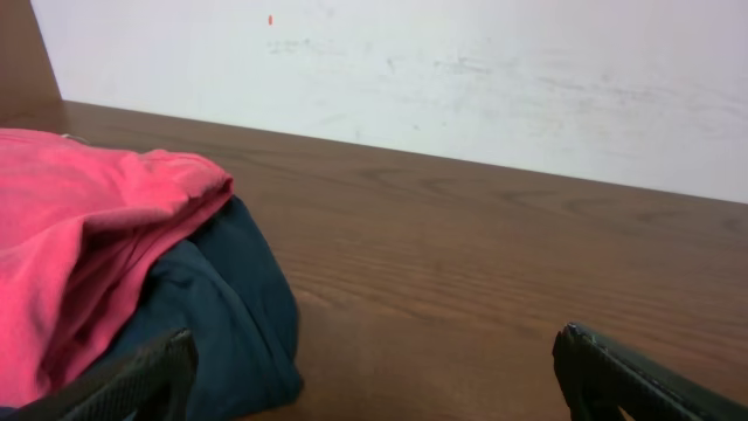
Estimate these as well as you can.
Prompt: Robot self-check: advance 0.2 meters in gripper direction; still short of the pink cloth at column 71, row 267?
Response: No.

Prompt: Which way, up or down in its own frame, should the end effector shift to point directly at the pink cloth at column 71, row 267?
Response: Down.

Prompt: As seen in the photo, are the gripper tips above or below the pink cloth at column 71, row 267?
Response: Below.

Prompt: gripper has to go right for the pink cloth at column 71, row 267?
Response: No.

